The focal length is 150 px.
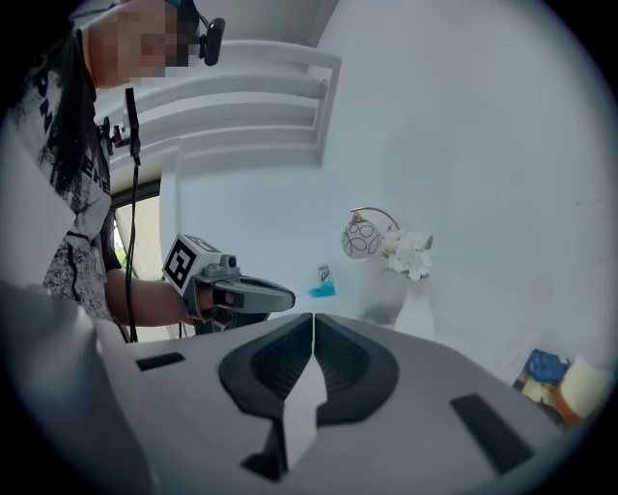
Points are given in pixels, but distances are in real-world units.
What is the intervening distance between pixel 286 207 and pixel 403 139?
0.679 meters

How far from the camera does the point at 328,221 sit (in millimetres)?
948

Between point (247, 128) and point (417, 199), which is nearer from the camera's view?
point (417, 199)

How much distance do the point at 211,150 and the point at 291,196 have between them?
61.1 centimetres

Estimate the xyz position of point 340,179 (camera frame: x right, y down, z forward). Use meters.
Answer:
(0.156, -0.353, 0.744)

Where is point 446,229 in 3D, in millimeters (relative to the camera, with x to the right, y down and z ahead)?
(354, -39, 300)

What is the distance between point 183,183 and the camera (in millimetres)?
674

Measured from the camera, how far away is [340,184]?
0.751m

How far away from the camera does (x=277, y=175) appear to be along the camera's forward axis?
2.800ft

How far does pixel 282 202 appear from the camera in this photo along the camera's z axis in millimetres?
855

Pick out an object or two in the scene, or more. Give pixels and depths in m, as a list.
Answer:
- flowers (411,252): 0.245 m

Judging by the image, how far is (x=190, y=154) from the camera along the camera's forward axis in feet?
2.236

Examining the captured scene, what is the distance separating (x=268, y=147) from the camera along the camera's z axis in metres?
0.842

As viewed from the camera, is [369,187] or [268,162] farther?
[268,162]

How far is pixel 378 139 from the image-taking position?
44.9cm

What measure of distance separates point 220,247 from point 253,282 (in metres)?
0.666

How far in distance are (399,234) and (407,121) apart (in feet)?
1.207

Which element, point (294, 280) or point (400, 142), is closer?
point (400, 142)
